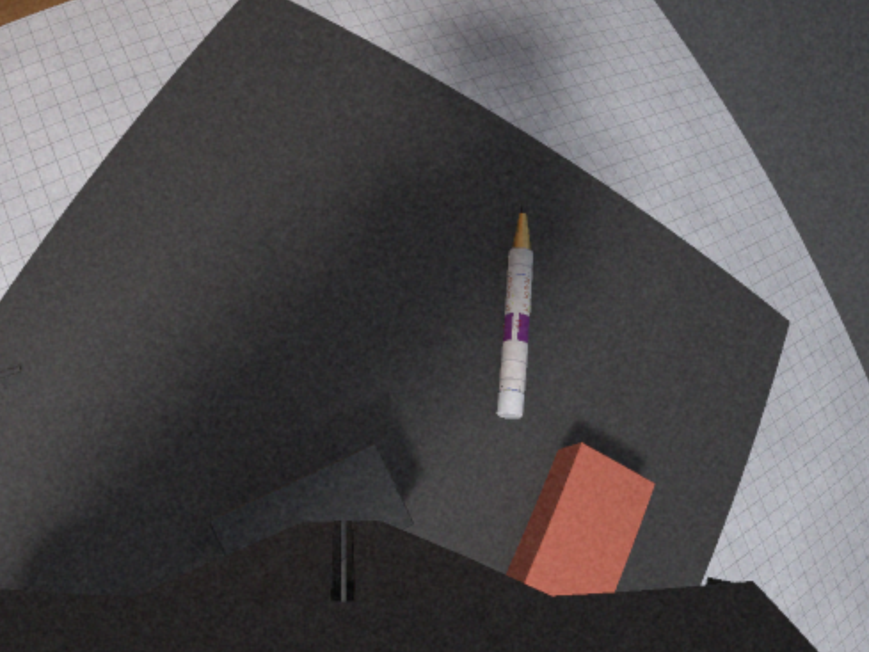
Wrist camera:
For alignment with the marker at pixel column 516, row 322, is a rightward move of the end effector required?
Yep.

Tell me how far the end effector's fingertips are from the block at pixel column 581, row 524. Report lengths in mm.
264 mm.

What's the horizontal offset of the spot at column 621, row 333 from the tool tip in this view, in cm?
Right 17 cm.

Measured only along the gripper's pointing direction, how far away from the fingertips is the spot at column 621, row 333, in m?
0.30 m.

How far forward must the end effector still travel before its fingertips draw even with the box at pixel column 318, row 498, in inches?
7 in.

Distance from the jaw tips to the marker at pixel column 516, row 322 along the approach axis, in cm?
27 cm.

